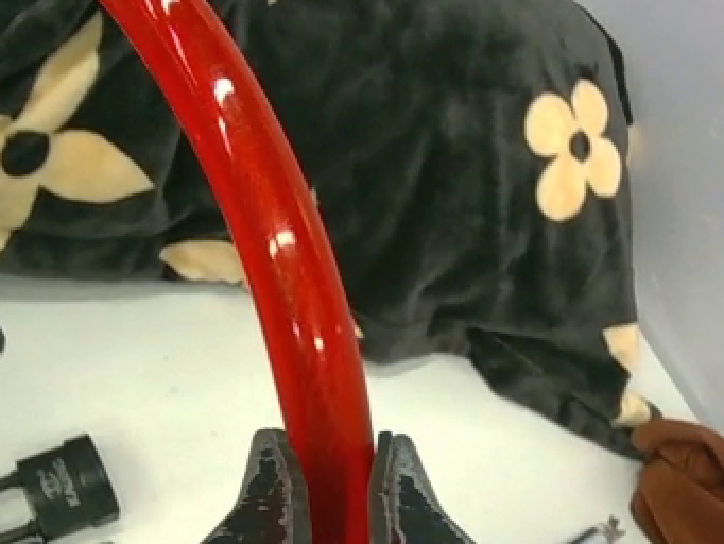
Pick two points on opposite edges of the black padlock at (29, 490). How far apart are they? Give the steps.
Real span ~ 5.1 cm
Endpoints: (17, 462), (50, 538)
Span in the image = sqrt((50 - 17)**2 + (538 - 462)**2) = 83 px
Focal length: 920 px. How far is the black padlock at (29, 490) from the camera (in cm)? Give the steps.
Depth = focal length * real span / span in the image = 920 * 5.1 / 83 = 56.5 cm
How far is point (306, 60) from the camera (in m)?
0.60
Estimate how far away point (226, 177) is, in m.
0.11
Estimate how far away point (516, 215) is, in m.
0.66
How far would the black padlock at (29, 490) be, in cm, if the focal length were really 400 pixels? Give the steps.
Depth = focal length * real span / span in the image = 400 * 5.1 / 83 = 24.6 cm
